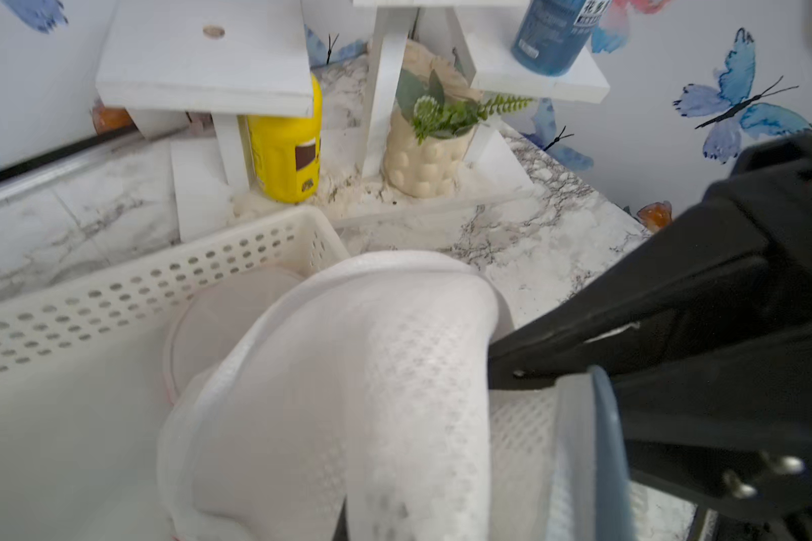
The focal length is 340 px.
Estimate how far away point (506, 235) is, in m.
0.464
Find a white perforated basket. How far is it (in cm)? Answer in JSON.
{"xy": [25, 405], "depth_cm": 27.3}
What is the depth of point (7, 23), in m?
0.322
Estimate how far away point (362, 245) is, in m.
0.414
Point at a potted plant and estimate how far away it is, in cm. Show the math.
Position in the image: (433, 119)
Opposite edges: (432, 196), (462, 98)
Apparent span = sqrt((462 - 432)**2 + (196 - 98)**2) = 102 px
Physical span ~ 11.1 cm
Distance = focal length * physical span / apparent span = 340 * 11.1 / 102 = 37.0 cm
